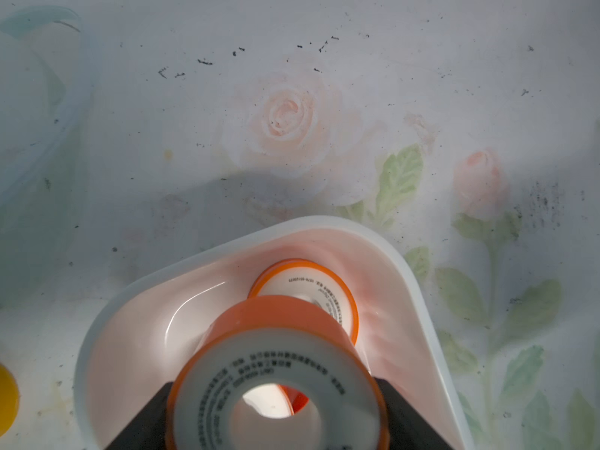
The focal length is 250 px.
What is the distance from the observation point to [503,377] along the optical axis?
7.89 inches

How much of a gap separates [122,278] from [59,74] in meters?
0.142

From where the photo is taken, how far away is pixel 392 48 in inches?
8.17

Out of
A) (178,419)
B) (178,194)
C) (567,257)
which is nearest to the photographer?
(178,419)

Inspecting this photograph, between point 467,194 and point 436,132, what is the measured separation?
0.050 m

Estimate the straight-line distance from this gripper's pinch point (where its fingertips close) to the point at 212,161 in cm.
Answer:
14.3

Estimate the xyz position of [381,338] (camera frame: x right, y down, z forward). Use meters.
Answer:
(0.056, 0.075, 0.179)

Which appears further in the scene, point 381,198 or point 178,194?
point 381,198

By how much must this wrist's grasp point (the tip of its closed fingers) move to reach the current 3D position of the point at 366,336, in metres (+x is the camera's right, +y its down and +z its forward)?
(0.057, 0.019, 0.091)

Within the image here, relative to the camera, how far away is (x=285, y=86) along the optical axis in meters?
0.192

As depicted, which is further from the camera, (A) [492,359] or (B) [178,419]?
(A) [492,359]

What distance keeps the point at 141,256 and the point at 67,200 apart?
6.3 centimetres

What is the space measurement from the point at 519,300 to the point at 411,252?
0.090m

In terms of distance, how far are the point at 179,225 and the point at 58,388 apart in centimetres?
13.2

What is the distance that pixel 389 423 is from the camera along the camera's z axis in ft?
0.238

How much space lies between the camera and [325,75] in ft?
0.648

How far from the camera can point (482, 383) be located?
198 millimetres

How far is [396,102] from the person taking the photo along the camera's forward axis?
205 millimetres

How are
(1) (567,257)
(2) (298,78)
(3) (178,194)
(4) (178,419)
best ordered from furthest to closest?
1. (1) (567,257)
2. (2) (298,78)
3. (3) (178,194)
4. (4) (178,419)

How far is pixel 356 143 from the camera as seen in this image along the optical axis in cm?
19.7

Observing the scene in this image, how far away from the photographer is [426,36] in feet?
0.698

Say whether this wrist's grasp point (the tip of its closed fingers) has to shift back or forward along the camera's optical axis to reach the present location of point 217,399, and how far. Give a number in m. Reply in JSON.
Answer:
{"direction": "back", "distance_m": 0.028}

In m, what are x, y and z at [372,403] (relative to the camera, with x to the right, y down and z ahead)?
(0.020, 0.046, 0.069)

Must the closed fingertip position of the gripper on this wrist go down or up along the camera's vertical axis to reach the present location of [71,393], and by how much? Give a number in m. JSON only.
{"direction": "down", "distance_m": 0.052}

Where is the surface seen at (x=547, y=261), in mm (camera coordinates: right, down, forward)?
(188, 27, 213)

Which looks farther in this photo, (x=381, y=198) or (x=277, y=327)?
(x=381, y=198)

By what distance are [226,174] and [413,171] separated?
0.139m
